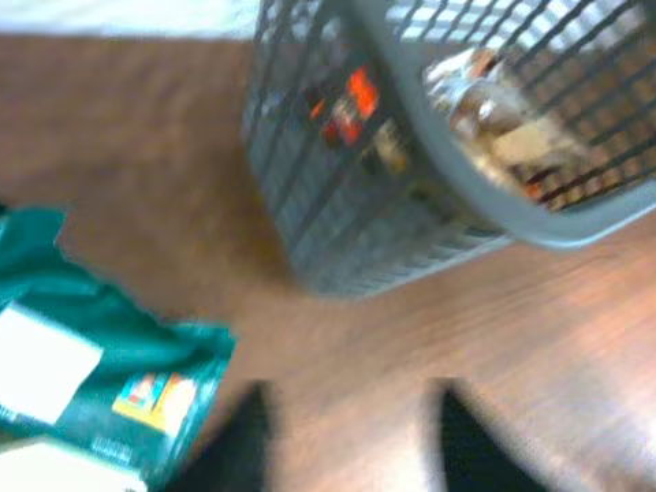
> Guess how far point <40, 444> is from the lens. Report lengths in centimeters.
25.6
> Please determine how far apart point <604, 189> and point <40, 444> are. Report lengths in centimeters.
55.4
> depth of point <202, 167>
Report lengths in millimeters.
446
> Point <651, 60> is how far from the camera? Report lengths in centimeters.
42.7
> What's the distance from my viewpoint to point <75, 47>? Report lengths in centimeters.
44.3
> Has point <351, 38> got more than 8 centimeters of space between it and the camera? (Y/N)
Y
